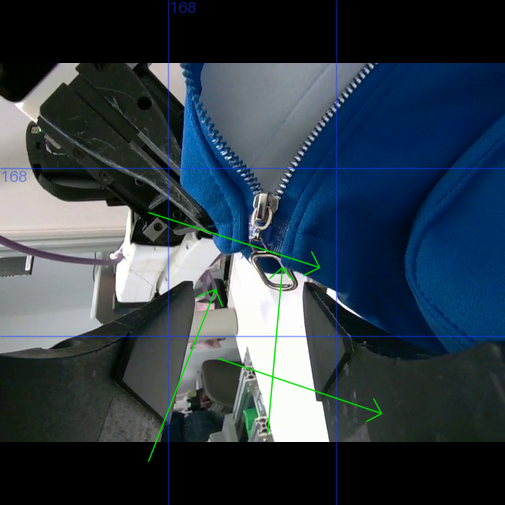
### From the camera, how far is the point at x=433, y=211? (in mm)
around 113 mm

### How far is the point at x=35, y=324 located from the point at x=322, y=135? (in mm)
around 2962 mm

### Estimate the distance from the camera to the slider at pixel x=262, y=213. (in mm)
around 114 mm

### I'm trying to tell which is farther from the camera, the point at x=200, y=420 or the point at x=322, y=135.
the point at x=200, y=420

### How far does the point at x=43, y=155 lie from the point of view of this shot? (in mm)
around 242 mm

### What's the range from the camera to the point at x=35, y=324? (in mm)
around 2397 mm

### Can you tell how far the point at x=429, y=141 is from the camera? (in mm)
around 112 mm

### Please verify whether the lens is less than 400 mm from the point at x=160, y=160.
yes

